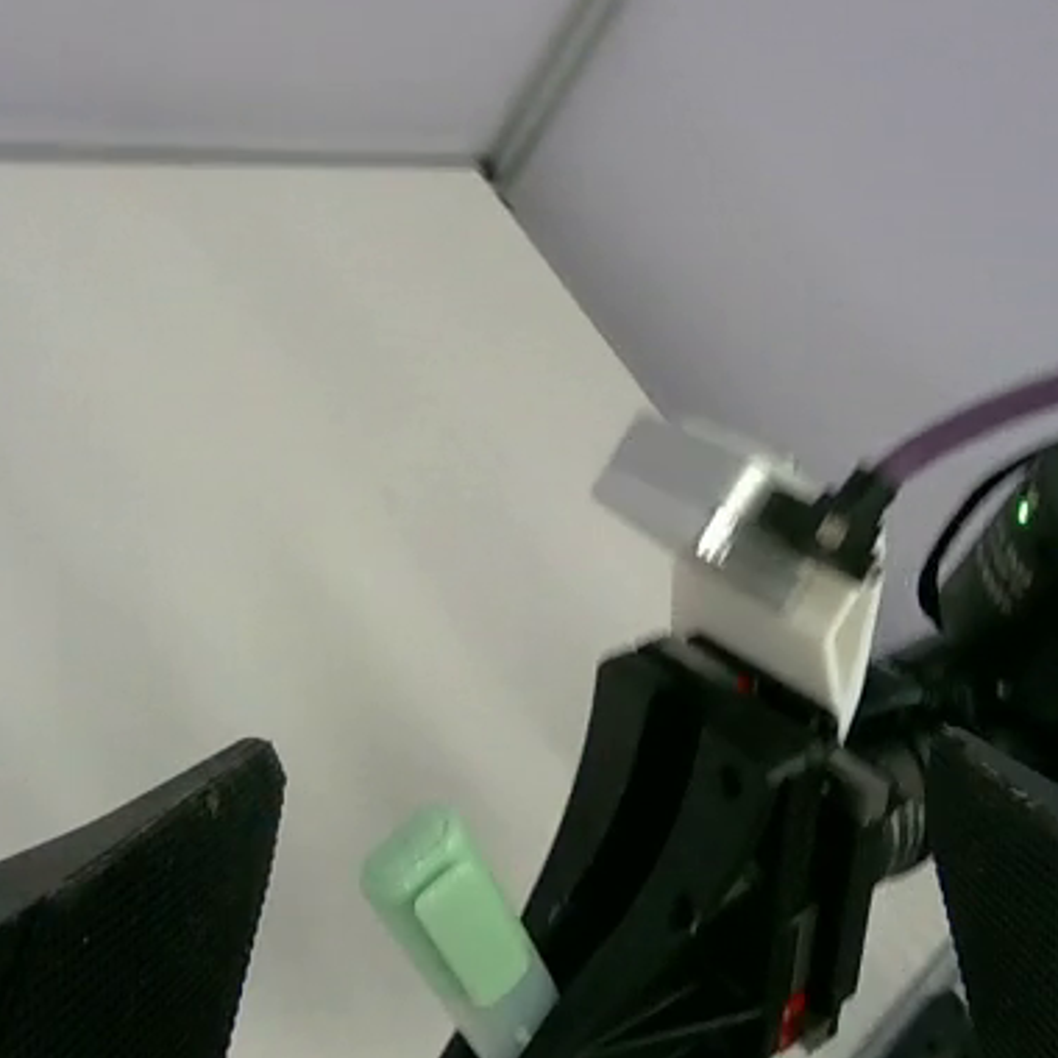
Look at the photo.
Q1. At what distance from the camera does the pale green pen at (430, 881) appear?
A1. 21.5 centimeters

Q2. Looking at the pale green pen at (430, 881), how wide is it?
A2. 2.2 centimeters

